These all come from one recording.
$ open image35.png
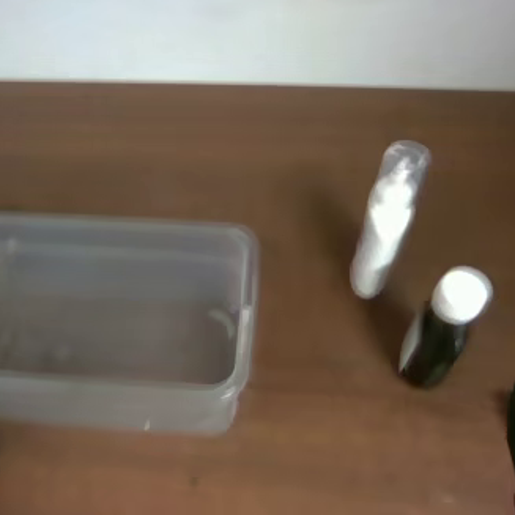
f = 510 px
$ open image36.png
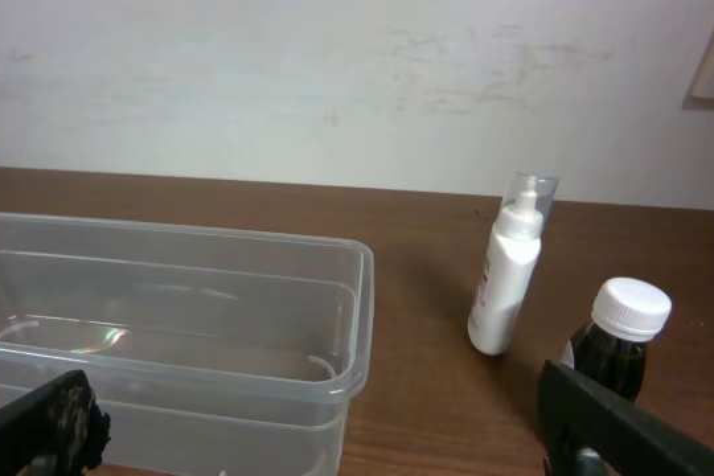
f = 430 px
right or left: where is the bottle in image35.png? Right.
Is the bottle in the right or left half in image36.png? Right.
